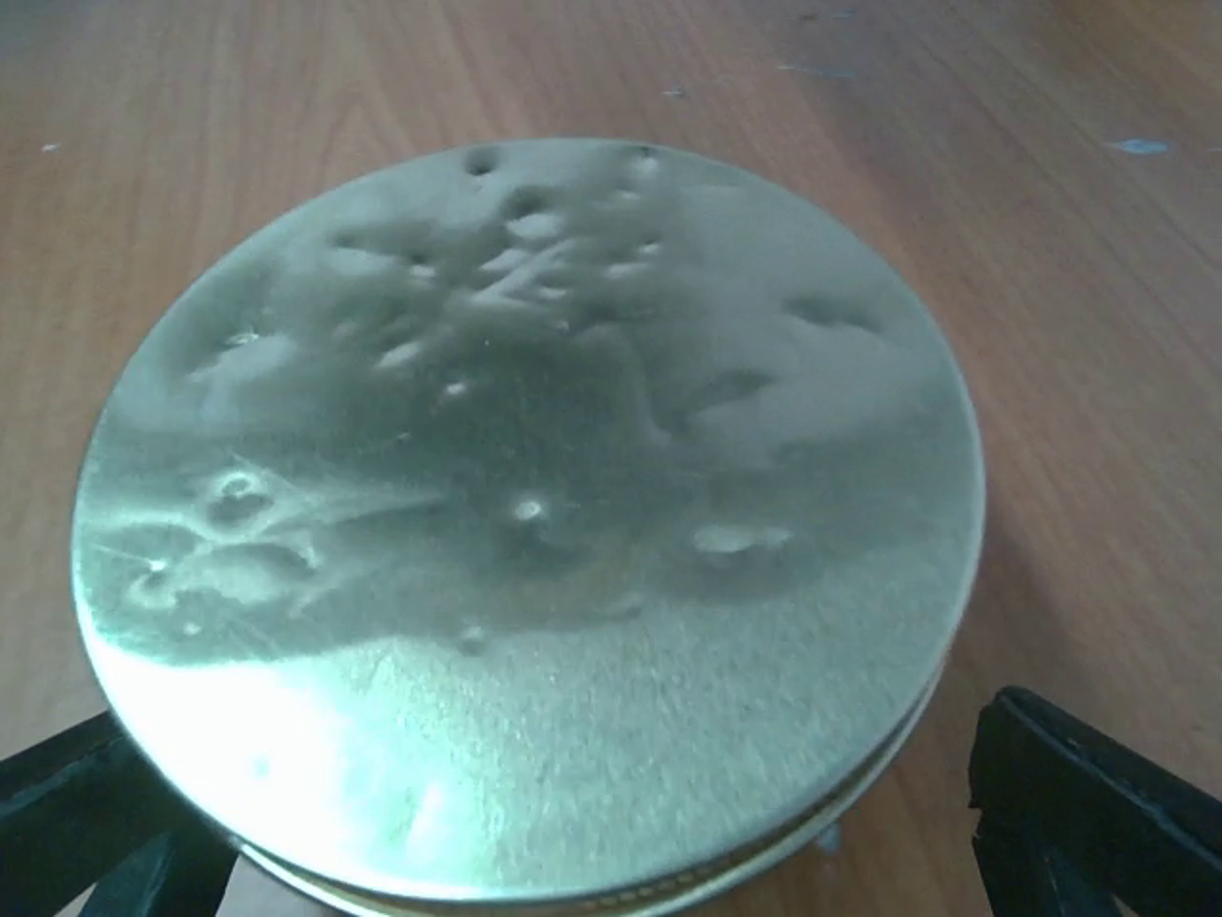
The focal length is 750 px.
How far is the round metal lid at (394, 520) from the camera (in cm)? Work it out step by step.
Real span ≈ 7.6 cm
Edges: (75, 520), (982, 520)
Span in the image = 982 - 75 = 907 px
Distance = focal length · real span / span in the image = 750 · 7.6 / 907 = 6.3 cm
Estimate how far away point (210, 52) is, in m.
0.230
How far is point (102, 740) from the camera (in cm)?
6.8
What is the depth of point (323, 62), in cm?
22.5
